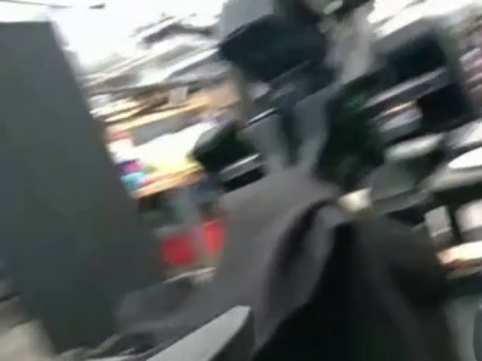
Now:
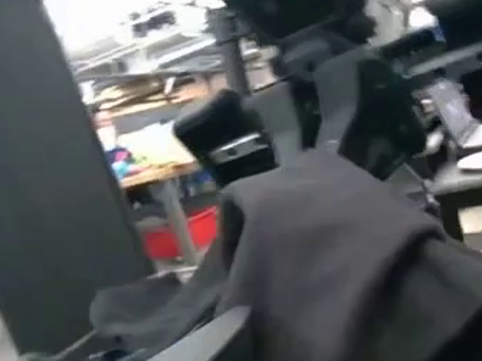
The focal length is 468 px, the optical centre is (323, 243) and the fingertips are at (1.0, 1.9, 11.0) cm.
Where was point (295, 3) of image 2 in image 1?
[277, 55]
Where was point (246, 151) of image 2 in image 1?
[248, 169]
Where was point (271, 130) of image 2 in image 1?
[265, 152]
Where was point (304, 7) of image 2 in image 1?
[284, 57]
